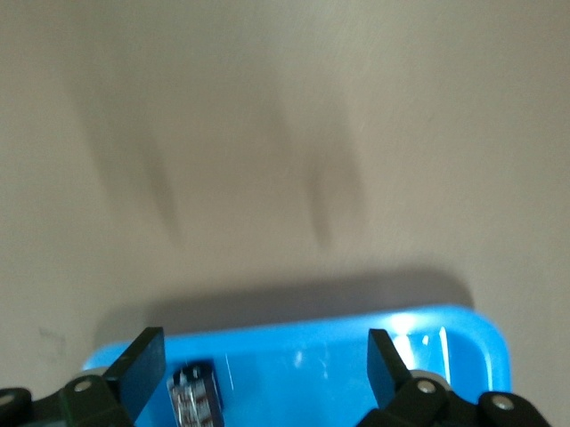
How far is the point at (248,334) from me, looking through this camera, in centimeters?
Depth: 20.0 centimeters.
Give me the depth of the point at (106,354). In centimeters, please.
About 21.2 centimeters.
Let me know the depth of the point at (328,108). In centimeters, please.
Estimated at 20.2 centimeters.
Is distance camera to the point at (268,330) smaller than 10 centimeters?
No
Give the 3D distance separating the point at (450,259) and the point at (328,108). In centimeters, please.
roughly 12.0 centimeters
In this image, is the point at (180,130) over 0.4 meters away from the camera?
No
